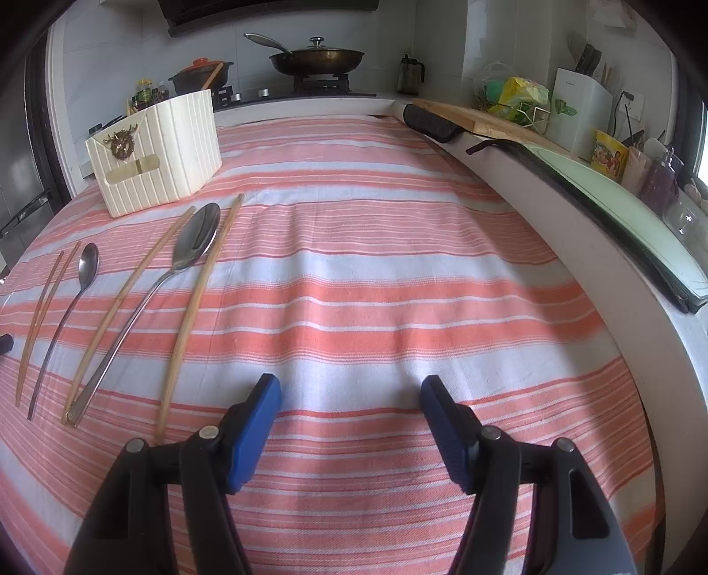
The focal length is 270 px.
For this image, determine the depth of the light chopsticks located at [194, 304].
A. 83 mm
B. 155 mm
B
Judging from the image, how far is the holder located at [155, 150] from the large spoon located at [176, 270]?
A. 391 mm
B. 169 mm
C. 257 mm
B
How far back from the lens is the point at [236, 196]?
A. 382 mm
B. 165 mm
C. 251 mm
D. 581 mm
C
which of the holder located at [155, 150] and the table located at [398, 283] does the camera see from farther away
A. the holder
B. the table
A
Which is the more distant of the large spoon located at [176, 270] and the point at [548, 413]?
A. the point at [548, 413]
B. the large spoon located at [176, 270]
B
depth from camera for the point at [525, 338]
A. 139 mm
B. 204 mm
A
